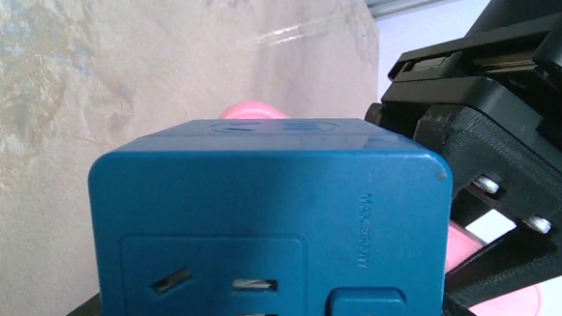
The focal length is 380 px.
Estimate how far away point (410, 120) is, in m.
0.140
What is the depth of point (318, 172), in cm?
6.2
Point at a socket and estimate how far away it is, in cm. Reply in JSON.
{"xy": [272, 248], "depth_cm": 6.5}
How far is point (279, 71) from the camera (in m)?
0.381
